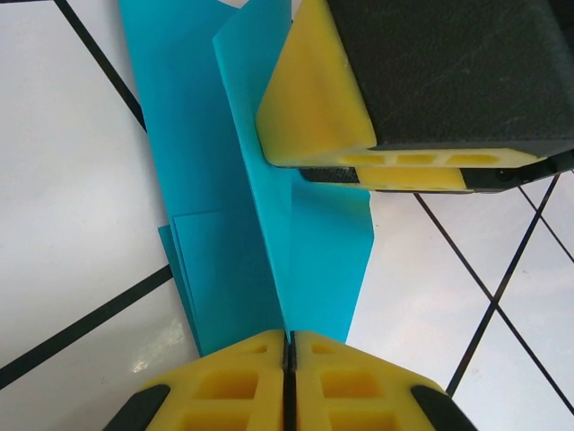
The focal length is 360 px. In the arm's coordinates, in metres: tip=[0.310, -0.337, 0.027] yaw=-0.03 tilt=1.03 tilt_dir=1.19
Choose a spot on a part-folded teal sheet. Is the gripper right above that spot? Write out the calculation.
Part-folded teal sheet: at (246, 278)
Where the gripper would land: (260, 353)
Offset right in the image ≈ -0.008 m
Offset up in the image ≈ 0.021 m
Image right, in the arm's axes = (cos(yaw), sin(yaw)) = (cos(-0.03), sin(-0.03)) = (1.000, -0.030)
Image up, in the arm's axes = (-sin(yaw), cos(yaw)) = (0.030, 1.000)
Move = offset right × image right + offset up × image up = -0.008 × (1.000, -0.030) + 0.021 × (0.030, 1.000) = (-0.007, 0.021) m
Goal = tip + move = (0.310, -0.337) + (-0.007, 0.021) = (0.303, -0.316) m
Distance to move = √((-0.007)² + 0.021²) = 0.022 m
Lined up (within 0.02 m)? 0.022 ≥ 0.02, so no
